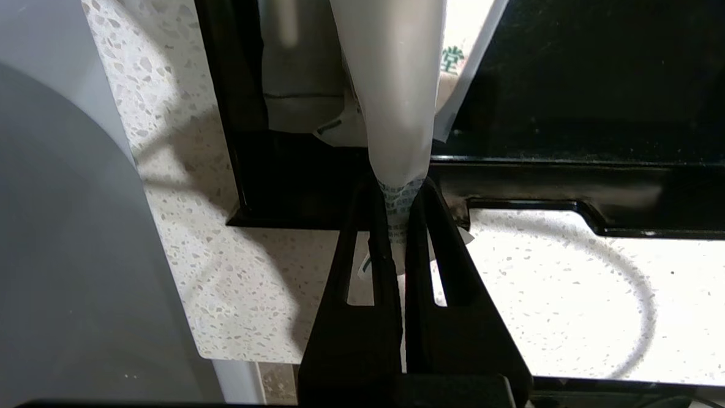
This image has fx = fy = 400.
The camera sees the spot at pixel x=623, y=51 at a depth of 14.0 cm.
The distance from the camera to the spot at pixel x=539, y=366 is 25.9 cm.
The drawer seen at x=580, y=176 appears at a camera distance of 16.2 cm.
